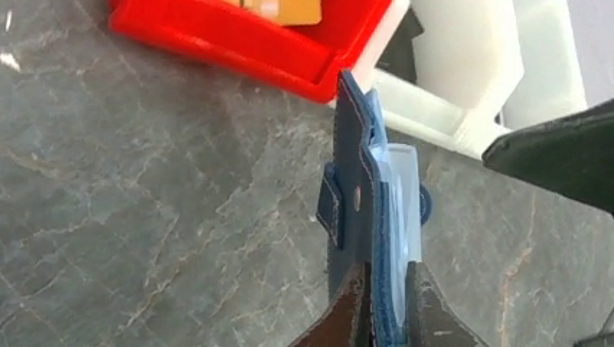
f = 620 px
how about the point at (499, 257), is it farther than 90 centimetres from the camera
No.
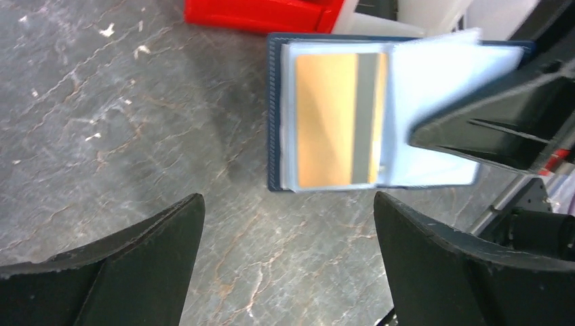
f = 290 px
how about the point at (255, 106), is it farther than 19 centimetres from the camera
Yes.
